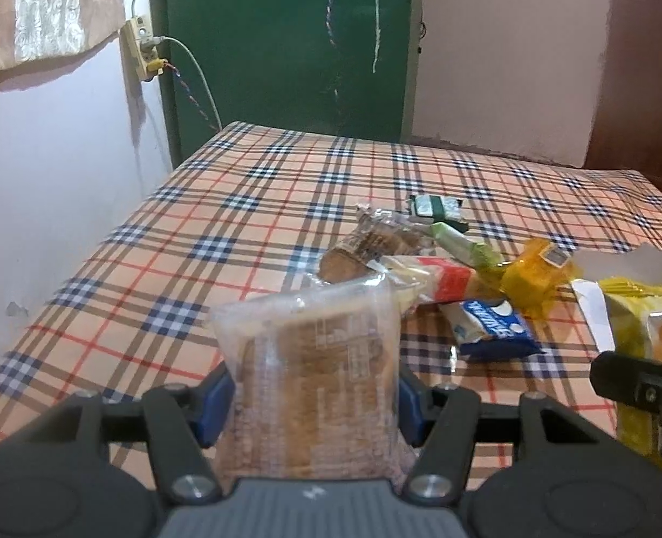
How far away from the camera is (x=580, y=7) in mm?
1145

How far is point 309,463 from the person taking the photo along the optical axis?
0.12m

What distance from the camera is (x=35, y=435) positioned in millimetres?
63

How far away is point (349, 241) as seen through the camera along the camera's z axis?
1.140ft

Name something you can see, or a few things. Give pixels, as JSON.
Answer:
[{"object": "clear biscuit packet", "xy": [315, 371]}]

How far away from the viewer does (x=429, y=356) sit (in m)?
0.28

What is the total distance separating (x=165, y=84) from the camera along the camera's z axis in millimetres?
905

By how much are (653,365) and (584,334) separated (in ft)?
0.77

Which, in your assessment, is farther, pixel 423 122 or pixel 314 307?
pixel 423 122

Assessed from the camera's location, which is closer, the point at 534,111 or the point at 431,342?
the point at 431,342

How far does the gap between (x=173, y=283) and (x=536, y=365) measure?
30.6 centimetres

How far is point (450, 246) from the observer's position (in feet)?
1.10

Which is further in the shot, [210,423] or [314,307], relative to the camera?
[314,307]

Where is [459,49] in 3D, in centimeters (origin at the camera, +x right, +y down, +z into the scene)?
(52.4, -87.8, 138.2)

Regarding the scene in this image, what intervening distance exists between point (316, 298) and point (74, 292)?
0.28 meters

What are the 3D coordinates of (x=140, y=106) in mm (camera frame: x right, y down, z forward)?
(-459, -397, 841)

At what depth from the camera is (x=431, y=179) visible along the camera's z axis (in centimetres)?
54.0
